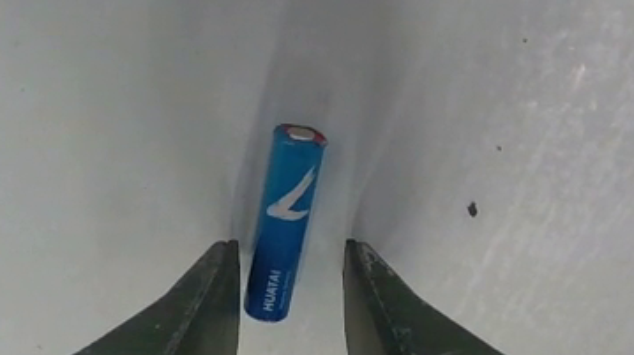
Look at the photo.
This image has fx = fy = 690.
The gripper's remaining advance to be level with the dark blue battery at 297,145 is 0.4 inches.
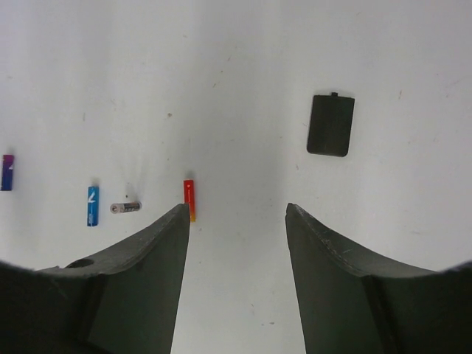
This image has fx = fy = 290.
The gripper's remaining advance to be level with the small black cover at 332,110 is 5.6 inches.
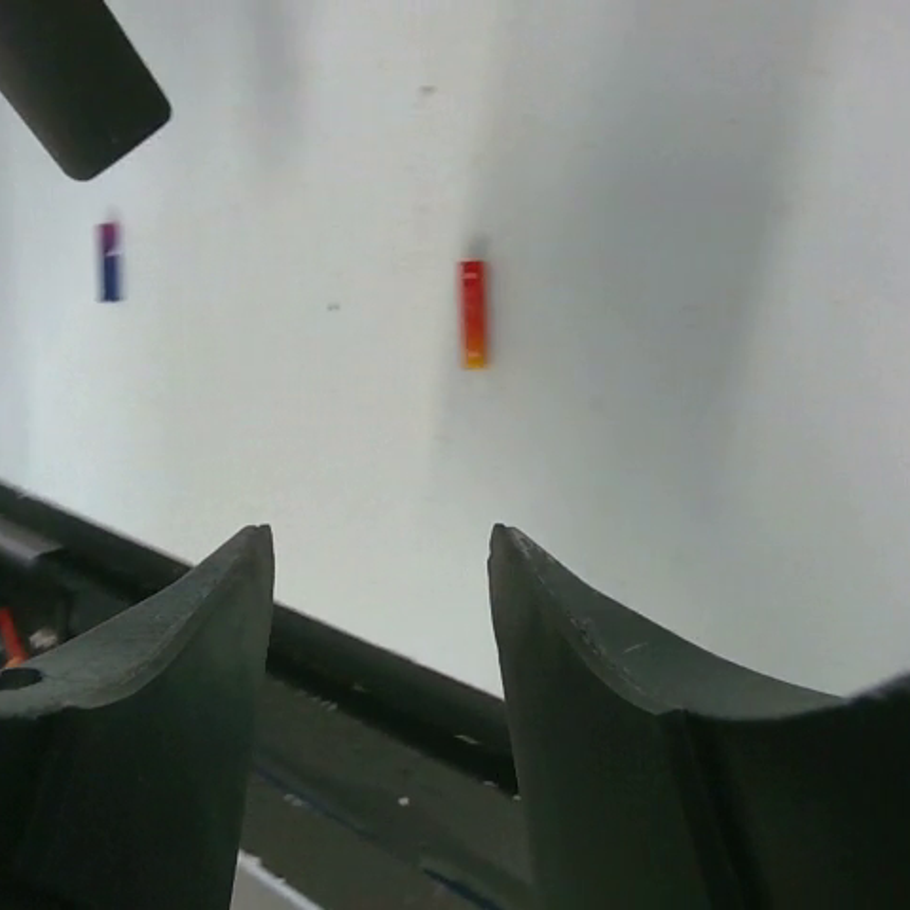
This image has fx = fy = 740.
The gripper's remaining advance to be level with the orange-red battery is 6.4 inches.
